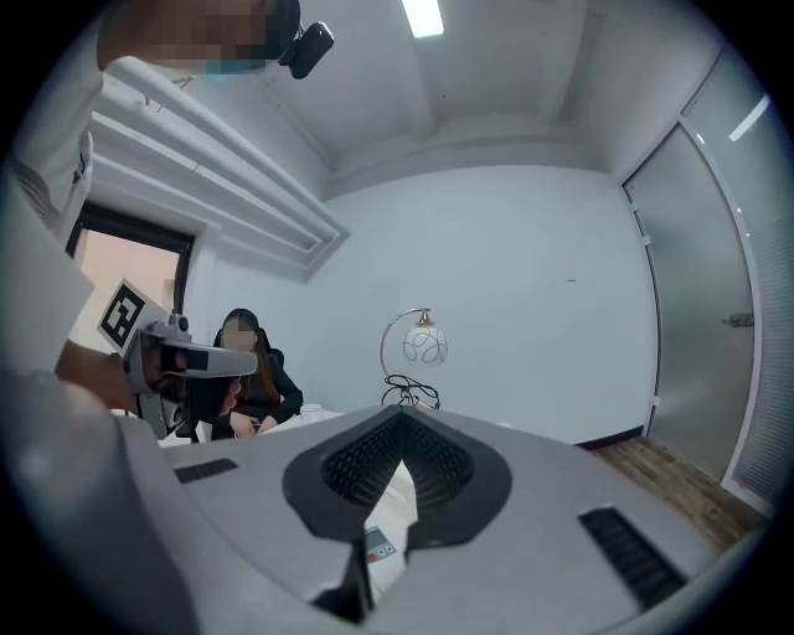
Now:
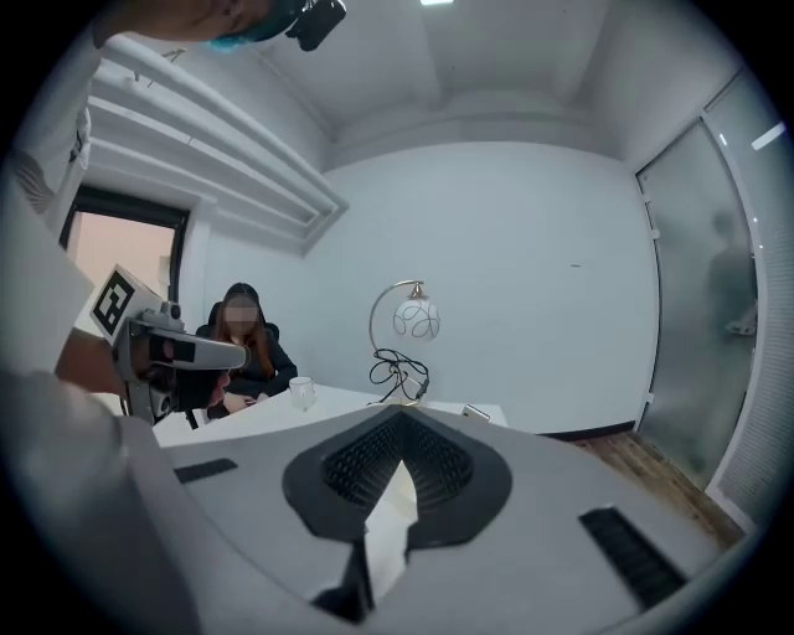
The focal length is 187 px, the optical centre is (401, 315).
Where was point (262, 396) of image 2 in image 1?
[269, 419]
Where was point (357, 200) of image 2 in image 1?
[358, 227]
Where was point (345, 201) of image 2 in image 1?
[346, 229]
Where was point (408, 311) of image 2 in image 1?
[418, 338]
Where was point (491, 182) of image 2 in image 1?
[486, 205]
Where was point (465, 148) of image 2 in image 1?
[459, 173]
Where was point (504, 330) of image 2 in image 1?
[507, 347]
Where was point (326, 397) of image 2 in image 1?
hidden
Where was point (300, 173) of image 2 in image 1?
[303, 202]
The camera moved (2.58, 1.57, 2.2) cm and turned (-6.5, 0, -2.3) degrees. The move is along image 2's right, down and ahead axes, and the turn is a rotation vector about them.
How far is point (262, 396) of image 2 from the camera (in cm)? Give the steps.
Match in image 1: (269, 419)
Lens distortion: too large to triangulate
Estimated depth ≈ 72.2 cm
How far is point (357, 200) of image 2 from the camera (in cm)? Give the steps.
Match in image 1: (358, 227)
Lens distortion: too large to triangulate
Estimated depth ≈ 151.8 cm
